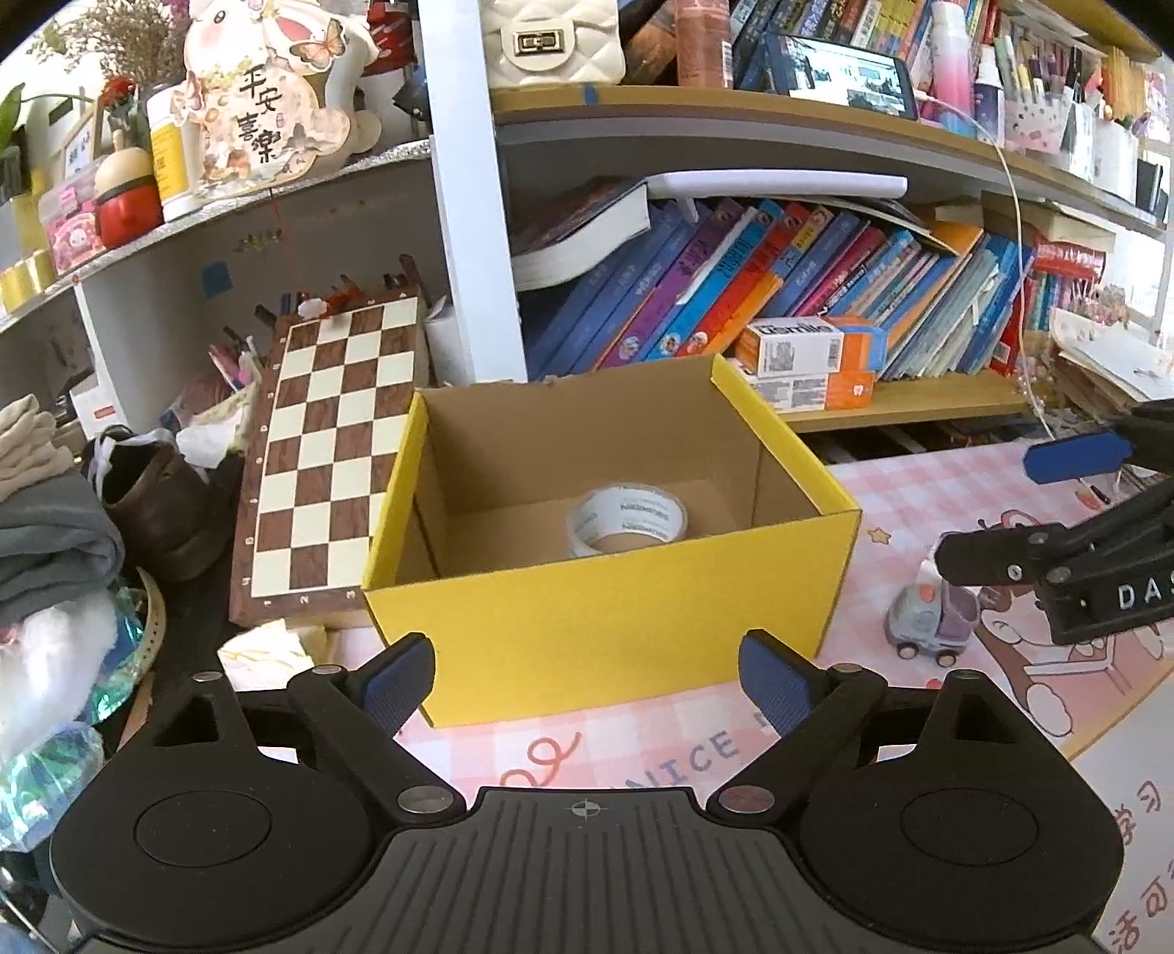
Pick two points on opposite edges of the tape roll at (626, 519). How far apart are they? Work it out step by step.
True span ≈ 8.3 cm
Opposite edges: (566, 527), (684, 507)
Apparent span = sqrt((684 - 566)^2 + (527 - 507)^2) = 120 px
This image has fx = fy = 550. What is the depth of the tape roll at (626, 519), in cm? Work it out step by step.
Distance from the camera = focal length * true span / apparent span = 550 * 8.3 / 120 = 38.0 cm
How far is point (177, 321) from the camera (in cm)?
51.2
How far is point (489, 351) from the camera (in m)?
0.39
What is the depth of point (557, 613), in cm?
25.0
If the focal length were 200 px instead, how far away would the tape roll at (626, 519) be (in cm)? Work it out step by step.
Distance from the camera = focal length * true span / apparent span = 200 * 8.3 / 120 = 13.8 cm
